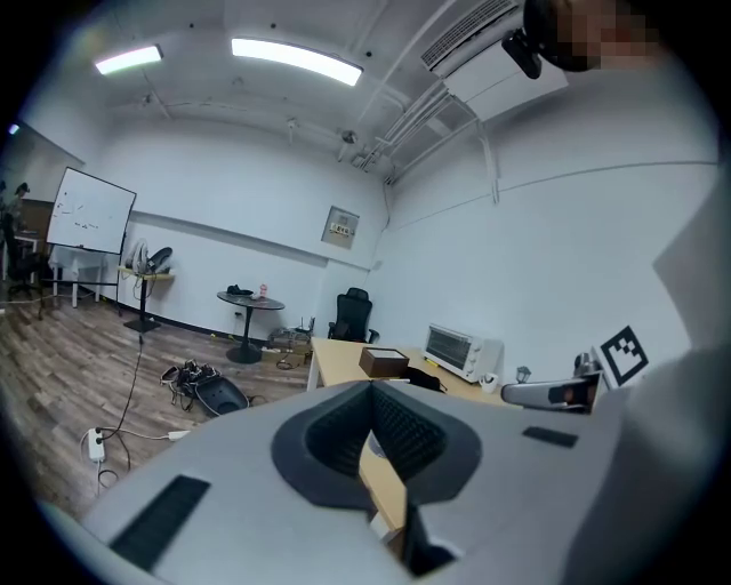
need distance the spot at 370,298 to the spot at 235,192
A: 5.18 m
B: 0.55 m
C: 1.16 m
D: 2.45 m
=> D
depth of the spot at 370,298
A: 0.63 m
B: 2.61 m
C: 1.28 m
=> B
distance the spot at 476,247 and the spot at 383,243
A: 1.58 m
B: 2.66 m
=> A
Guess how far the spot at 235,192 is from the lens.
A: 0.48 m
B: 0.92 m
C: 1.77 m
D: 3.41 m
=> C
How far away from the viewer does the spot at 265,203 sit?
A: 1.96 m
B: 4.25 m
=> A
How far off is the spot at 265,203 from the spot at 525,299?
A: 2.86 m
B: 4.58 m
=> A
